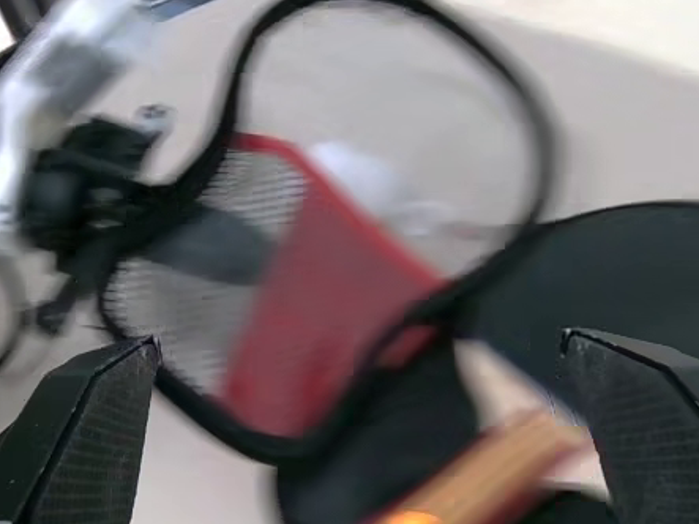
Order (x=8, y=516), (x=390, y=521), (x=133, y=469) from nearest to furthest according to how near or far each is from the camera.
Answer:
(x=8, y=516) < (x=133, y=469) < (x=390, y=521)

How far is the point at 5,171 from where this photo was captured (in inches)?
9.29

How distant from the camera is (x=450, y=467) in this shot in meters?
0.23

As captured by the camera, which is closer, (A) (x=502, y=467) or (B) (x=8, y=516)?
(B) (x=8, y=516)

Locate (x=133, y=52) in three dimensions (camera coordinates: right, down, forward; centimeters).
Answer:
(-8.6, -8.3, 24.6)

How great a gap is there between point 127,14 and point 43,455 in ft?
0.72

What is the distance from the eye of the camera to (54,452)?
6.3 centimetres

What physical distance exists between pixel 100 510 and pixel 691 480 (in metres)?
0.07

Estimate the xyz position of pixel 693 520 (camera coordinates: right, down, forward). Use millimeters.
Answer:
(40, 30, 73)

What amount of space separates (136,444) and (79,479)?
0.02 meters

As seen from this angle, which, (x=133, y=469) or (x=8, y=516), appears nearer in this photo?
(x=8, y=516)

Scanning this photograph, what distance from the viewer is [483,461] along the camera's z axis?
0.761 feet

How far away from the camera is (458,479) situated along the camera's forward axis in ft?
0.75

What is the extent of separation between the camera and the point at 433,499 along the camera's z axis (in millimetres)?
223

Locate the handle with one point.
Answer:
(444,302)

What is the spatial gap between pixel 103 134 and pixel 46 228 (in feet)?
0.15

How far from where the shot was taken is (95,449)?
72 mm

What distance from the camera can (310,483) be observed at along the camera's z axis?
237mm
